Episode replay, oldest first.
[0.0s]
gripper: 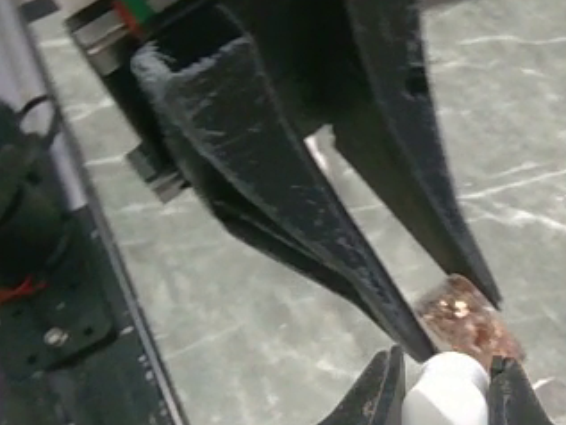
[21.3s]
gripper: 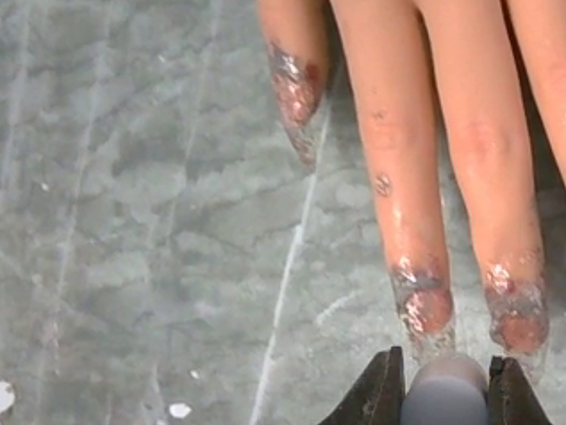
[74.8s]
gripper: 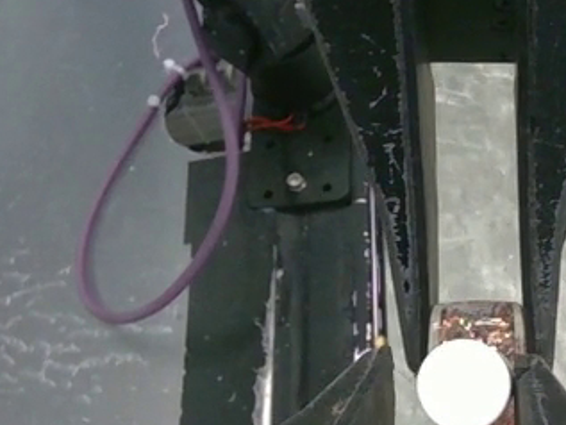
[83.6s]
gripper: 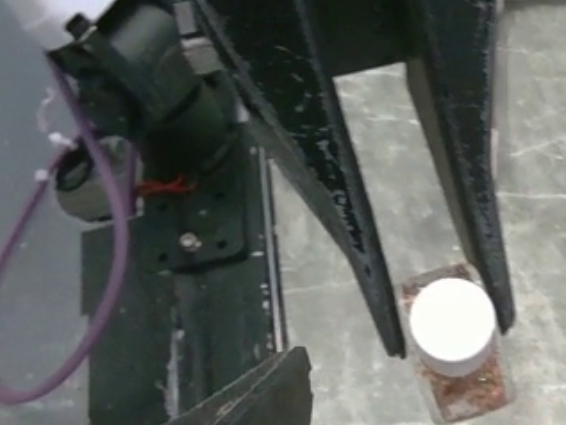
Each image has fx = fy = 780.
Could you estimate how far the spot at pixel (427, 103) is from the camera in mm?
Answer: 173
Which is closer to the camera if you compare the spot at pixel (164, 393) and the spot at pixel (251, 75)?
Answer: spot at pixel (251, 75)
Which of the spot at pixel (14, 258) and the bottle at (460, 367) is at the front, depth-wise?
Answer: bottle at (460, 367)
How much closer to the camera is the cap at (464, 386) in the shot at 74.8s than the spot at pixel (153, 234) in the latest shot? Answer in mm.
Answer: 441
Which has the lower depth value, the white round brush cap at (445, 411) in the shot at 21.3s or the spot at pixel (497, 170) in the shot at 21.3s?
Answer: white round brush cap at (445, 411) in the shot at 21.3s
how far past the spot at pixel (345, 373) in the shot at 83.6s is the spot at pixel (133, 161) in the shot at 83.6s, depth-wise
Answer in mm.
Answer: 82
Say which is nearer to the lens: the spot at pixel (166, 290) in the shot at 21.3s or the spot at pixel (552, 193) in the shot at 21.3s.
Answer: spot at pixel (552, 193) in the shot at 21.3s
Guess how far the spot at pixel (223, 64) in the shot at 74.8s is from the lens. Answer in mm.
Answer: 537
